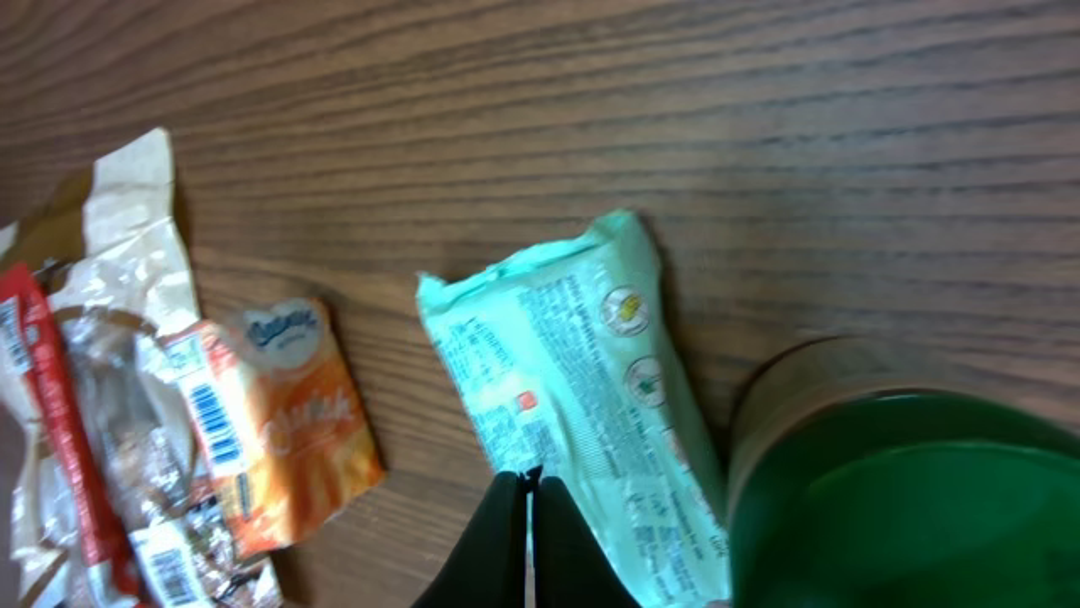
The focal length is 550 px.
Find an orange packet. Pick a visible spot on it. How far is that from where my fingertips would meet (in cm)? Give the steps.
Where the fingertips would meet: pixel (534, 502), depth ≈ 9.5 cm
Orange packet: pixel (264, 380), depth ≈ 17.2 cm
Forward = object depth − fingertip depth = 17.2 − 9.5 = 7.7 cm
Right of the fingertips ≈ -8.5 cm
Down from the fingertips ≈ -1.0 cm
Straight-line distance = √(forward² + right² + down²) = √(7.7² + (-8.5)² + (-1.0)²) = 11.5 cm
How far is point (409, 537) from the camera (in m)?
0.212
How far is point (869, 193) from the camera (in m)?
0.148
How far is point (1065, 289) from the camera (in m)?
0.135
